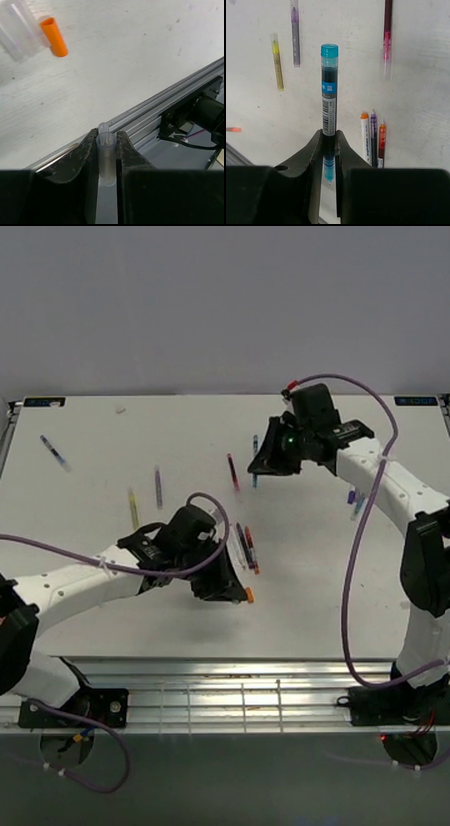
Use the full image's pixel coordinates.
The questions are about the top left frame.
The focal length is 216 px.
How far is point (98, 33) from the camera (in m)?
0.21
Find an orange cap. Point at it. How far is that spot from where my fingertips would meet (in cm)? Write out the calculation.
Where the fingertips would meet: at (109, 135), depth: about 14.9 cm
Orange cap: at (53, 36), depth: about 17.0 cm
Ahead = object depth - fingertip depth = 17.0 - 14.9 = 2.1 cm
Right of the fingertips: about -4.5 cm
Down from the fingertips: about -7.6 cm
Distance = sqrt(ahead^2 + right^2 + down^2) = sqrt(2.1^2 + (-4.5)^2 + (-7.6)^2) = 9.1 cm
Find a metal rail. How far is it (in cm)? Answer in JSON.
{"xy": [186, 84], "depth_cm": 39.6}
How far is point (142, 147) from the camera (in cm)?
40.1
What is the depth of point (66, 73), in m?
0.21
